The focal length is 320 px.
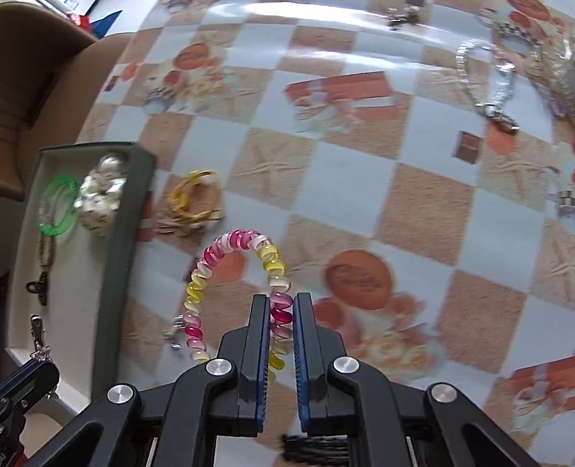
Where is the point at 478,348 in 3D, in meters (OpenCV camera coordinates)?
(0.139, 0.084, 0.193)

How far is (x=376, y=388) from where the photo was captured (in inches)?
2.57

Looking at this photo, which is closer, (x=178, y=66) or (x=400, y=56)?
(x=400, y=56)

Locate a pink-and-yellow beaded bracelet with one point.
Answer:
[230, 286]

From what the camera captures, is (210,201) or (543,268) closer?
(543,268)

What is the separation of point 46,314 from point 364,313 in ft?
1.231

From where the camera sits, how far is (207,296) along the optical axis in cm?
26.0

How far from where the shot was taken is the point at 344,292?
0.229 metres

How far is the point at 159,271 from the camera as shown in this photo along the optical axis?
279mm

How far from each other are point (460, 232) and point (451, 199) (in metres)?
0.025

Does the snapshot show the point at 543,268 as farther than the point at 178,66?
No

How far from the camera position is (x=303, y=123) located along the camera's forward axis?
0.860ft

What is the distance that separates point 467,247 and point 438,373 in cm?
9.4

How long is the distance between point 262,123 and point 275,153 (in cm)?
3.4

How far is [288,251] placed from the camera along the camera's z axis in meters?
0.247

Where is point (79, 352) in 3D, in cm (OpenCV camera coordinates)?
(-23.2, 13.6, 28.8)

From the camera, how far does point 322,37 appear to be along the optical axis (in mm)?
272

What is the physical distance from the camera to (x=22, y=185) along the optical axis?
608 millimetres
